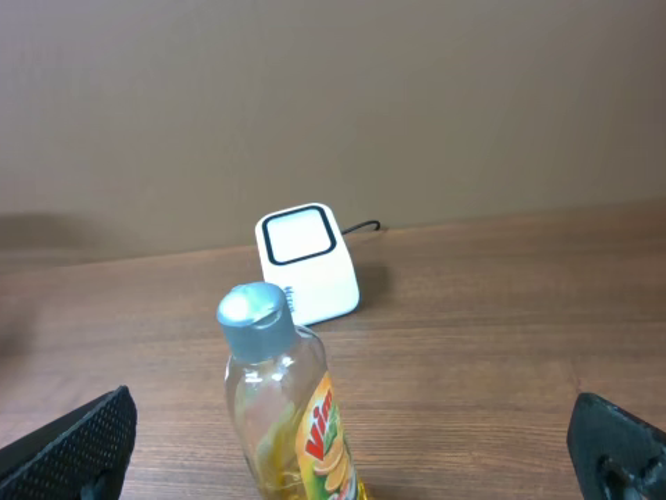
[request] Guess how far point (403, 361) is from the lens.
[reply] Looks like 38.6 centimetres.
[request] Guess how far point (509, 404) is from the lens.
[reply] Looks like 31.9 centimetres.
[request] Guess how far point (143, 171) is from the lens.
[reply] Looks like 67.1 centimetres.
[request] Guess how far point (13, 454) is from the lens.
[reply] Looks like 6.7 centimetres.
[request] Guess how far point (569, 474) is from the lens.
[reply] Looks like 26.3 centimetres.
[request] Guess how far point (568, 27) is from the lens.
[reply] Looks like 46.5 centimetres.
